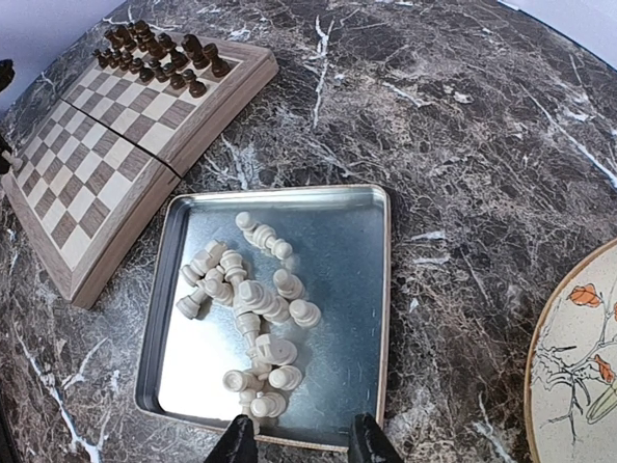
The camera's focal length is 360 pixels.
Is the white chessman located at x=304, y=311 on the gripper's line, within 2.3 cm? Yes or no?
No

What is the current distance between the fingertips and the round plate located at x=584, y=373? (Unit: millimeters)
182

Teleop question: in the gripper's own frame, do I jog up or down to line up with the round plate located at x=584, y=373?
down

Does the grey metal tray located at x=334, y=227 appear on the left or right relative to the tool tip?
right

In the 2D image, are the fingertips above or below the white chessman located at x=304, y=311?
Below

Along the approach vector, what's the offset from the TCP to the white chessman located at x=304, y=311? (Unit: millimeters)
113

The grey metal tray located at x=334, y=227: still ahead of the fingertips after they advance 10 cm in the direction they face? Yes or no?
Yes

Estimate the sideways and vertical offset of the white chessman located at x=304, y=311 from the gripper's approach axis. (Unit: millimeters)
right by 1 and down by 38

